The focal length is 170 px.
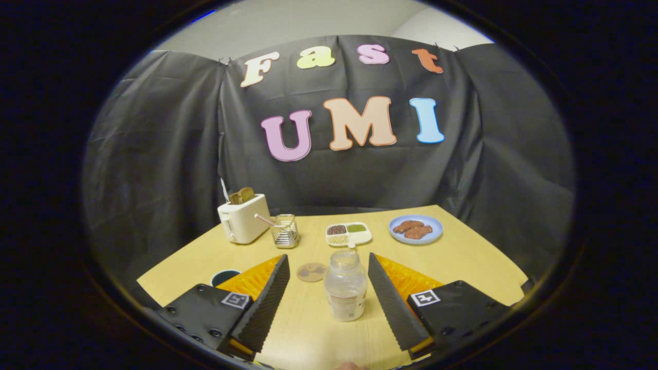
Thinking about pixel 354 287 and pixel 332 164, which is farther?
pixel 332 164

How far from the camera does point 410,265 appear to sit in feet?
1.200

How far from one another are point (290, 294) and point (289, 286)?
0.032m

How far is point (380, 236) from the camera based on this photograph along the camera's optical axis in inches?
21.76

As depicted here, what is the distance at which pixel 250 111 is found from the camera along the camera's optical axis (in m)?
0.833

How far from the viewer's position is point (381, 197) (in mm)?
872

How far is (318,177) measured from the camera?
890 mm

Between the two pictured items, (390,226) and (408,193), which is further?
(408,193)

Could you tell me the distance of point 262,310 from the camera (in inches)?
2.56

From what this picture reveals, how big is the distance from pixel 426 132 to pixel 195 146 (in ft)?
4.322

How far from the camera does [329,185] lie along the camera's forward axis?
35.14 inches

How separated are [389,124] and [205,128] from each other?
3.588ft

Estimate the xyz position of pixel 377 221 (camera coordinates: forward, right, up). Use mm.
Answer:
(677, 182, -142)

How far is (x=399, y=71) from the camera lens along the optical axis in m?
0.659

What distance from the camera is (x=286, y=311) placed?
247mm

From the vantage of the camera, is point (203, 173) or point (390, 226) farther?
point (203, 173)

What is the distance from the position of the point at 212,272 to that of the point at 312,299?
0.334 meters

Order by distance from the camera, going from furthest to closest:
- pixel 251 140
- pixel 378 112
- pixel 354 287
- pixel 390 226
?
1. pixel 251 140
2. pixel 378 112
3. pixel 390 226
4. pixel 354 287

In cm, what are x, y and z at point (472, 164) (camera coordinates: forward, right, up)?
(68.1, 76.7, 16.9)

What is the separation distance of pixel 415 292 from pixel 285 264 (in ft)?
0.352

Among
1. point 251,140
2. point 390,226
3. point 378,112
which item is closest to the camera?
point 390,226

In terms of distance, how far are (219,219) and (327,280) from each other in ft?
3.288

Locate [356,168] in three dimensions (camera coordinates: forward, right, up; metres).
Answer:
(0.849, 0.119, 0.133)
